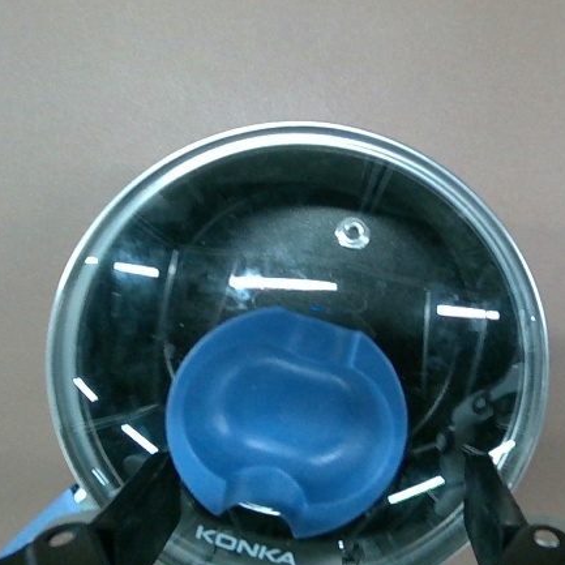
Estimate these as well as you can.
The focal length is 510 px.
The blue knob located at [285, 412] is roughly 0.061m across.
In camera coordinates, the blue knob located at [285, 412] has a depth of 0.132m.
